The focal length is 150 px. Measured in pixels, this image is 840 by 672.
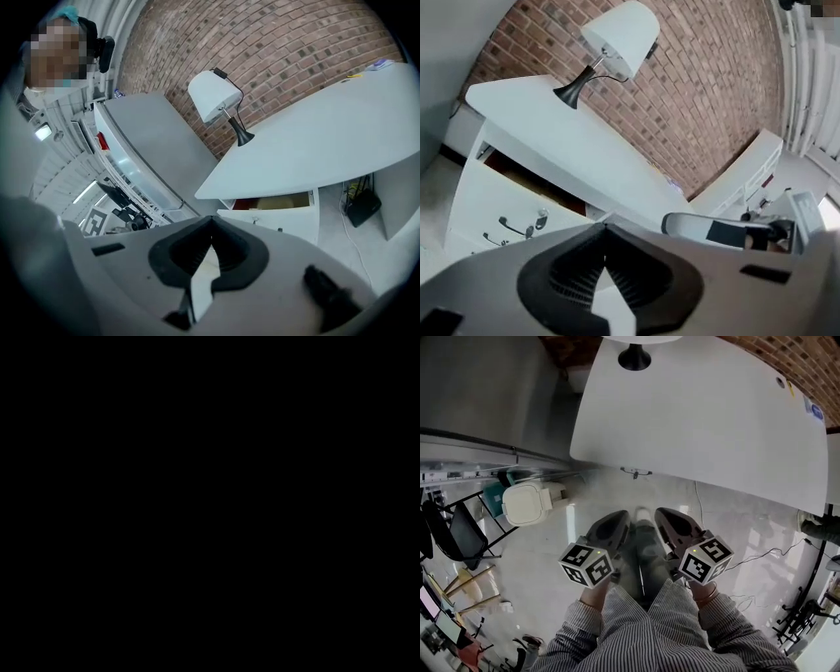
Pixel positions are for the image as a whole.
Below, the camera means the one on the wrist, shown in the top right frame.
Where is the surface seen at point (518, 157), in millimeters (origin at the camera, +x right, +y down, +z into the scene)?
(-191, -14, 221)

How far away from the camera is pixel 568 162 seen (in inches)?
8.41

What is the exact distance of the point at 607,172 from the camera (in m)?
0.320

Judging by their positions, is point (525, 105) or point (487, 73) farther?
point (487, 73)

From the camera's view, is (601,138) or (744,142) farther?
(744,142)

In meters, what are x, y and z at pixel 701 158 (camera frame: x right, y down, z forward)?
(0.696, -0.081, 1.449)

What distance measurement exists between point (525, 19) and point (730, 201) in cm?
224.2

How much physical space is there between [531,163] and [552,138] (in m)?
0.068

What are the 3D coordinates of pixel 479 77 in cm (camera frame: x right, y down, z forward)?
(-69.7, -41.1, 42.4)

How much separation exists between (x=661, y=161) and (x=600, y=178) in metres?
1.025

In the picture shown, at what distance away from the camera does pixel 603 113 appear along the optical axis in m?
0.809

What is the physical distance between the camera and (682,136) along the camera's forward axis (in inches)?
45.64

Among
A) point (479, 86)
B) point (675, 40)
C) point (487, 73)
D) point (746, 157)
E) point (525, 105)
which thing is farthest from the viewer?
point (746, 157)

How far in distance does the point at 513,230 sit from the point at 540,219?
0.289 feet

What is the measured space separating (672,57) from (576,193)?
887 millimetres

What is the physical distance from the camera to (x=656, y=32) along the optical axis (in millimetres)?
359

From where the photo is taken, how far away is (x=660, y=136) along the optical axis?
1.072 m

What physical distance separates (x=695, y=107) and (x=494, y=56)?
1.250m

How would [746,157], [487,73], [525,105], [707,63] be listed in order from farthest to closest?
[746,157] > [707,63] > [487,73] > [525,105]

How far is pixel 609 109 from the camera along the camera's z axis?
804 mm

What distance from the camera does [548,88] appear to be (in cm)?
37.6

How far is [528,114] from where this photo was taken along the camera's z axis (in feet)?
0.649

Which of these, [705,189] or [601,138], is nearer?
[601,138]
